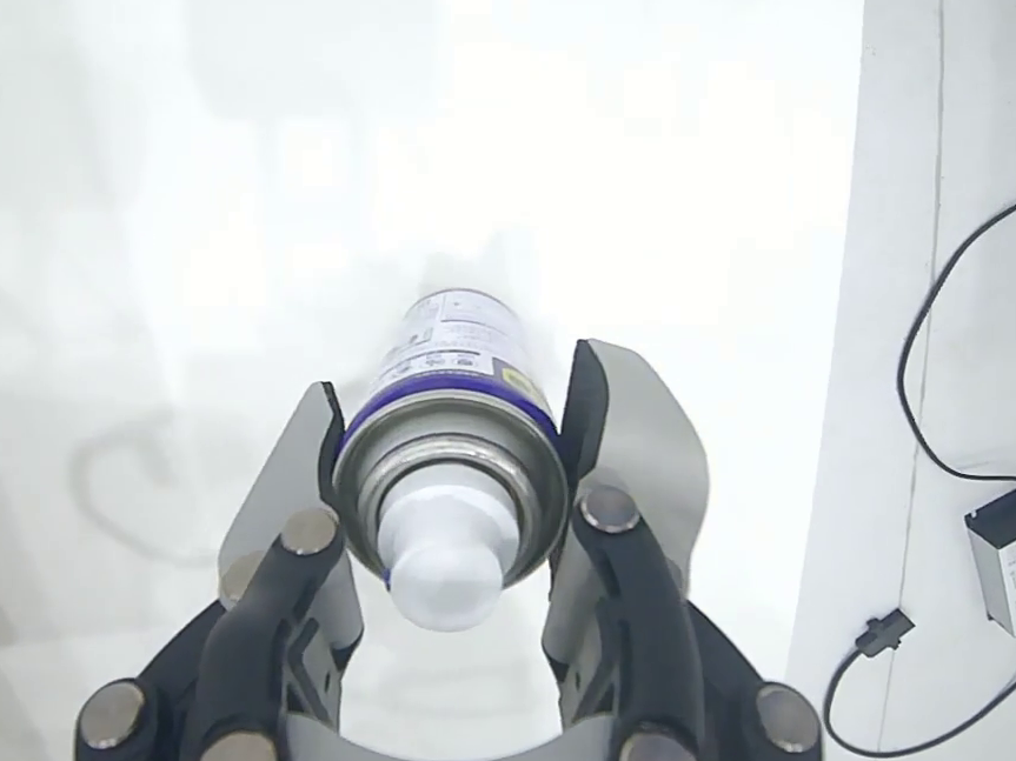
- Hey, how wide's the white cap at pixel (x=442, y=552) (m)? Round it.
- ~0.02 meters
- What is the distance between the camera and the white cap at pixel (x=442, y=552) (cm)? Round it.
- ~8 centimeters
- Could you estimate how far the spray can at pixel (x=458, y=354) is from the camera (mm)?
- ~108 millimeters
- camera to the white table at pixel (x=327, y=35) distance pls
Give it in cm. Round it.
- ~16 centimeters
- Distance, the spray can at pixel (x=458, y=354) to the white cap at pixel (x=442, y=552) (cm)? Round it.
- ~4 centimeters
